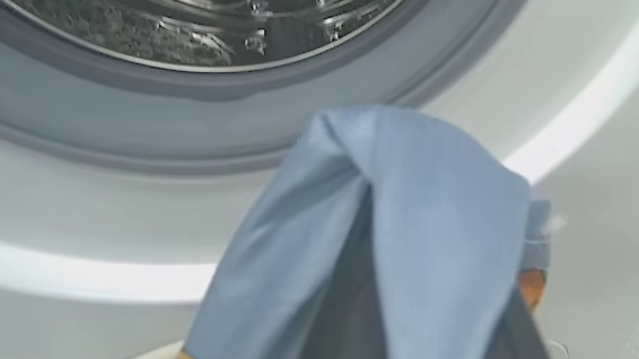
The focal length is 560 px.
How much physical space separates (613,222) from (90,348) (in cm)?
32.6

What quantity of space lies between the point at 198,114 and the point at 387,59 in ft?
0.34

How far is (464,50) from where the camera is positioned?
261 mm

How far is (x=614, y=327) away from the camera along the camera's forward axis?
1.404ft

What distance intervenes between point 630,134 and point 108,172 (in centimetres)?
27.5

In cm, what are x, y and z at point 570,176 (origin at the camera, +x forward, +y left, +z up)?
(30.0, -14.2, -0.1)

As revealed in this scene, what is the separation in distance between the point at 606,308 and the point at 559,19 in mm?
254

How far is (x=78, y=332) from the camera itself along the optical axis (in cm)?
36.3

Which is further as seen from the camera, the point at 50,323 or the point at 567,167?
the point at 50,323

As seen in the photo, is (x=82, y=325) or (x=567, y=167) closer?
(x=567, y=167)

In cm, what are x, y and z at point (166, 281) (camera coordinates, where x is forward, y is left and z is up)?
(34.9, 8.4, -5.6)

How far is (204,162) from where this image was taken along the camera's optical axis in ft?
0.98

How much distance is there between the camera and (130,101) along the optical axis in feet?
1.00

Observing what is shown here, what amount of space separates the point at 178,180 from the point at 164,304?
7.9 centimetres

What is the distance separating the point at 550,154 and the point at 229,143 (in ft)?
0.56

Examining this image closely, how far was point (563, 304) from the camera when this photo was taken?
391 mm

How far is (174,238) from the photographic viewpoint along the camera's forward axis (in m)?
0.34

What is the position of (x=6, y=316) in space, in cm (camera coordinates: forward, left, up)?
(34.9, 16.6, -7.2)

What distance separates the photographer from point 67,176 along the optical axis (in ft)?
1.01

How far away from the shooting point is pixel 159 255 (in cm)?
34.9
